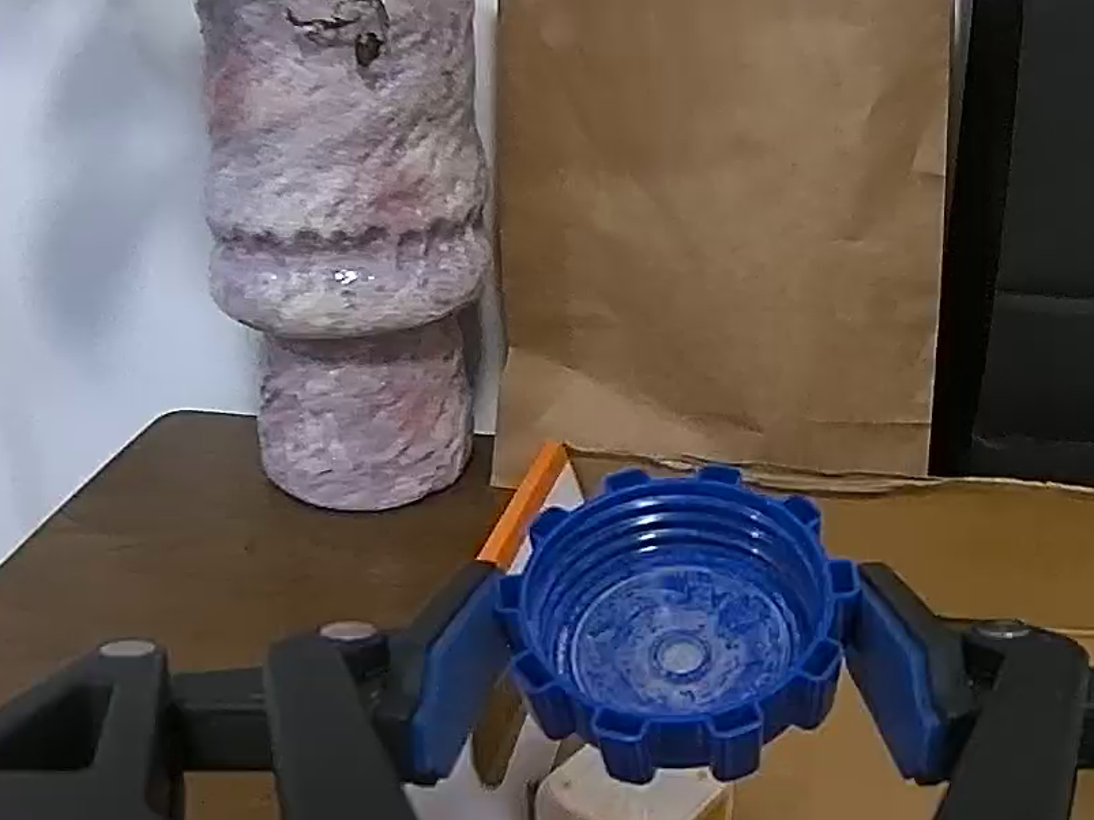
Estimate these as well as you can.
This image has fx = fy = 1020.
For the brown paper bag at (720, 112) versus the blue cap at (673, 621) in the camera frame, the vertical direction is up.
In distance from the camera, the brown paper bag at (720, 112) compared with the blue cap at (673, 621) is farther.
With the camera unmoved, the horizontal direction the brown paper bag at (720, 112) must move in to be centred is left.
